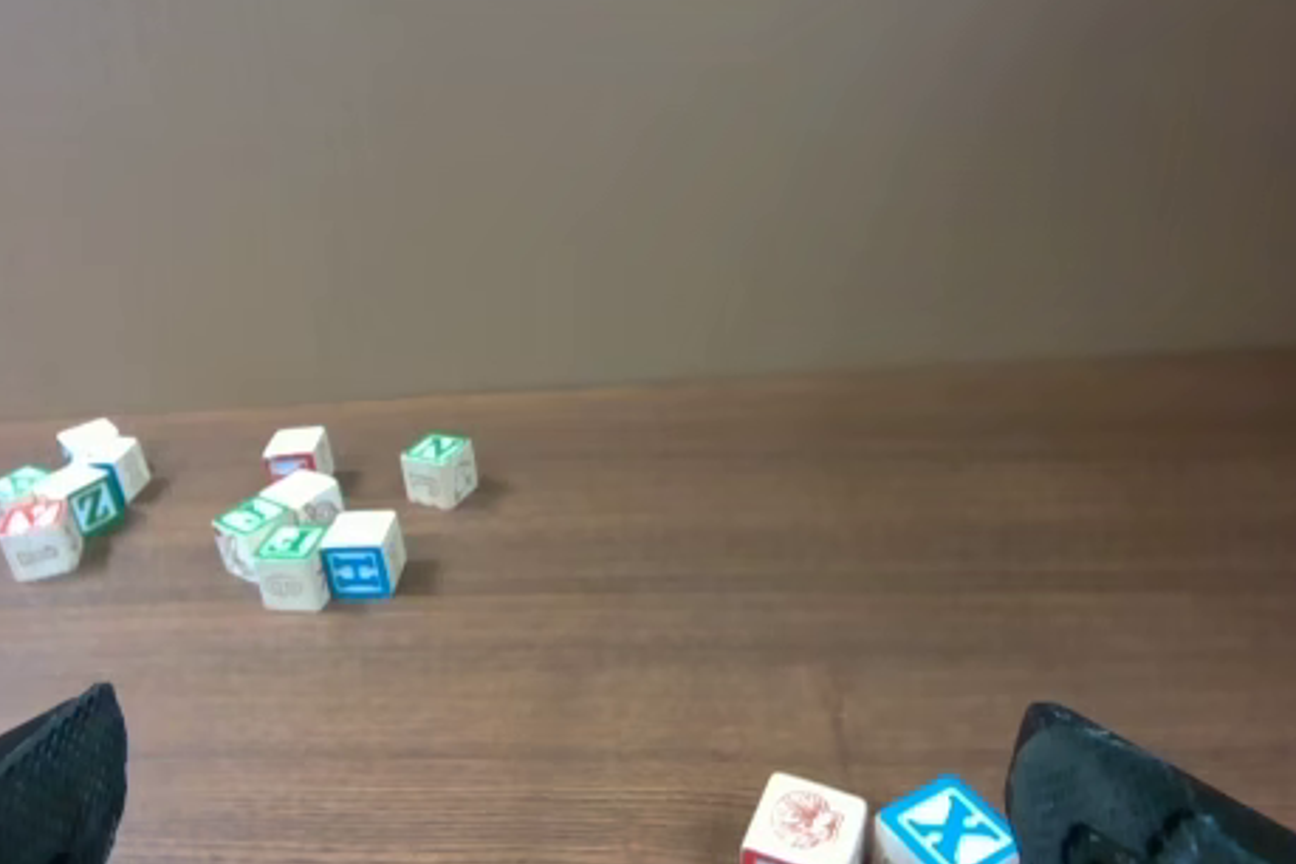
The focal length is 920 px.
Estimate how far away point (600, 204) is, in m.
0.579
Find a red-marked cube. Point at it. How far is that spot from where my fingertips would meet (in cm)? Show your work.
Where the fingertips would meet: at (565, 746), depth ≈ 9.5 cm
Red-marked cube: at (803, 845), depth ≈ 26.0 cm
Ahead = object depth − fingertip depth = 26.0 − 9.5 = 16.5 cm
Right of the fingertips ≈ 6.8 cm
Down from the fingertips ≈ 8.9 cm
Straight-line distance = √(ahead² + right² + down²) = √(16.5² + 6.8² + 8.9²) = 19.9 cm
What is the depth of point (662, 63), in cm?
54.0
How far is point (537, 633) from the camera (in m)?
0.401
